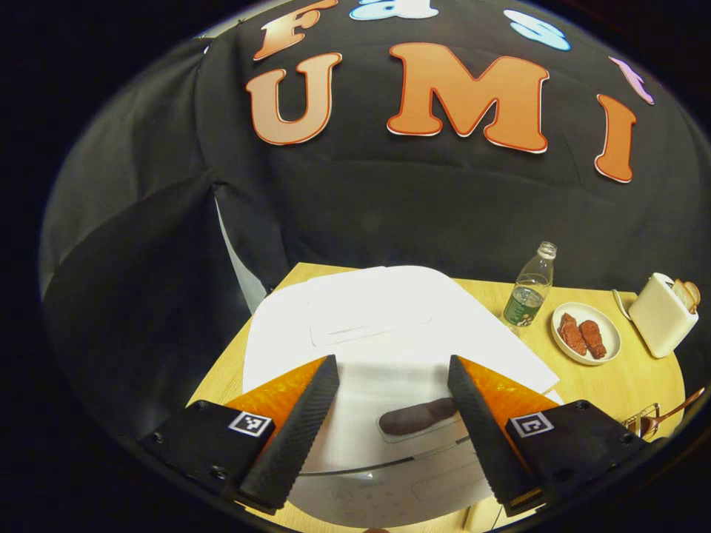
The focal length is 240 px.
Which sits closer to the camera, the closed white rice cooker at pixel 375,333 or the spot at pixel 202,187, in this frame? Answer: the closed white rice cooker at pixel 375,333
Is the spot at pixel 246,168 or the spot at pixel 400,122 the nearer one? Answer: the spot at pixel 400,122
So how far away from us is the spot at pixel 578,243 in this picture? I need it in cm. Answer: ~41.1cm
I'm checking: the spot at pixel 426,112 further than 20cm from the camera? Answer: yes
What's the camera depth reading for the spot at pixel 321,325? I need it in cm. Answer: ~20.8cm
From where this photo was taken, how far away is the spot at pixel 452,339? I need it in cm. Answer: ~16.9cm
